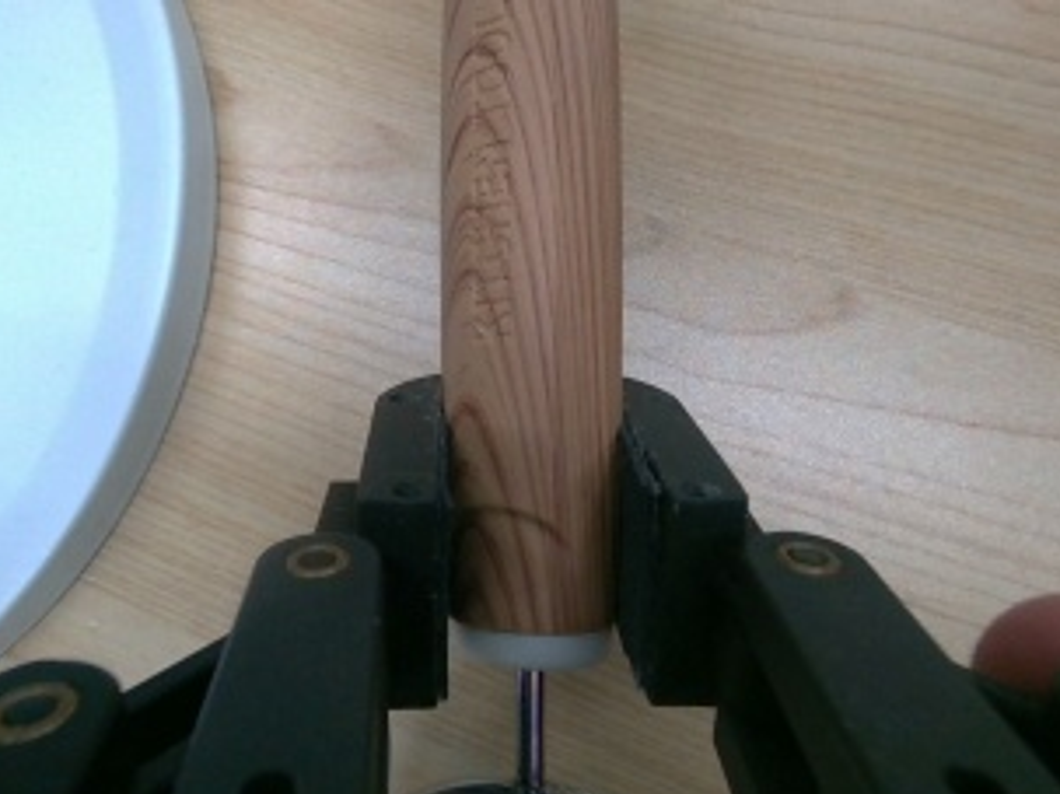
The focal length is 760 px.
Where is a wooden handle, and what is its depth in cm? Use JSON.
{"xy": [533, 222], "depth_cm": 8.8}
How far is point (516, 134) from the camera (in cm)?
8.9
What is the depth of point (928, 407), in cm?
12.6
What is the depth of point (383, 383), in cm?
13.5
